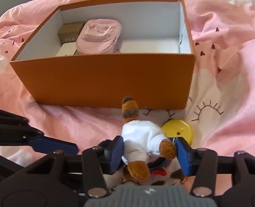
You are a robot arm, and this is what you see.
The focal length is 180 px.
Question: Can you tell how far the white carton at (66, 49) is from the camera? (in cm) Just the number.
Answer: 38.6

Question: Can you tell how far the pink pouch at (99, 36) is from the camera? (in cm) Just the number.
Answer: 35.1

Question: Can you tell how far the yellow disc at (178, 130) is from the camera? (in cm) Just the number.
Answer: 27.1

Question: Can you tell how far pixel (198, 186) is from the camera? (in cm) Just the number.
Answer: 5.9

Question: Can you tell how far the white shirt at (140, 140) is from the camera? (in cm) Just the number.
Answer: 14.3

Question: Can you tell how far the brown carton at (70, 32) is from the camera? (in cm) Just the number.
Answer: 38.3

